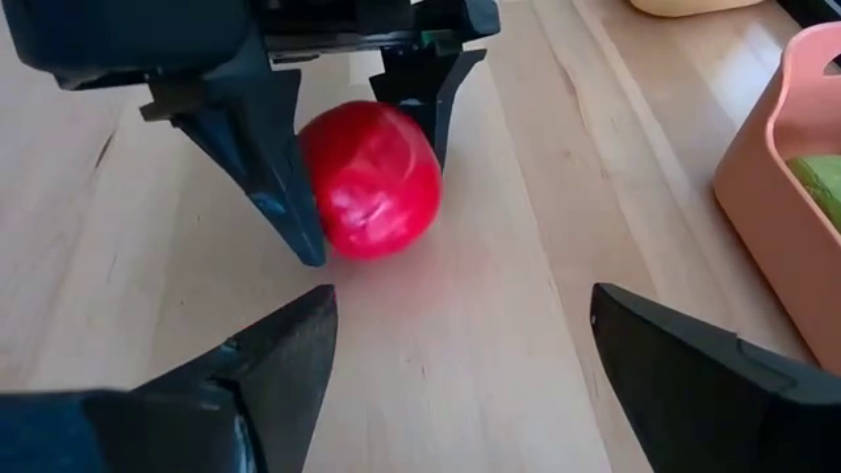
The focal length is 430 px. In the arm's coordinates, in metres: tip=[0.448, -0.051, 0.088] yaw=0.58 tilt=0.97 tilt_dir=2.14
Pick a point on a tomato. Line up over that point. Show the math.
Tomato: pixel (369, 155)
Going straight down, the gripper lands at: (444, 398)
Gap right in the picture: about -0.032 m
Gap up in the picture: about 0.076 m
Picture right, in the arm's axes = (cos(yaw), sin(yaw)) = (cos(0.58), sin(0.58)) = (0.836, 0.548)
Picture up, in the arm's axes = (-sin(yaw), cos(yaw)) = (-0.548, 0.836)
Move = gap right * picture right + gap up * picture up = -0.032 * (0.836, 0.548) + 0.076 * (-0.548, 0.836) = (-0.068, 0.046) m
New position = tip + move = (0.448, -0.051) + (-0.068, 0.046) = (0.380, -0.005) m
Length of the move = sqrt((-0.068)^2 + 0.046^2) = 0.082 m
Already lined up (within 0.02 m)? 0.082 >= 0.02, so no
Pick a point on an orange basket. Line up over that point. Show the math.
Orange basket: pixel (790, 130)
Going straight down, the gripper lands at: (444, 398)
Gap right in the picture: about 0.188 m
Gap up in the picture: about 0.132 m
Picture right, in the arm's axes = (cos(yaw), sin(yaw)) = (cos(0.58), sin(0.58)) = (0.836, 0.548)
Picture up, in the arm's axes = (-sin(yaw), cos(yaw)) = (-0.548, 0.836)
Move = gap right * picture right + gap up * picture up = 0.188 * (0.836, 0.548) + 0.132 * (-0.548, 0.836) = (0.085, 0.213) m
New position = tip + move = (0.448, -0.051) + (0.085, 0.213) = (0.533, 0.162) m
Length of the move = sqrt(0.085^2 + 0.213^2) = 0.229 m
Already lined up (within 0.02 m)? 0.229 >= 0.02, so no
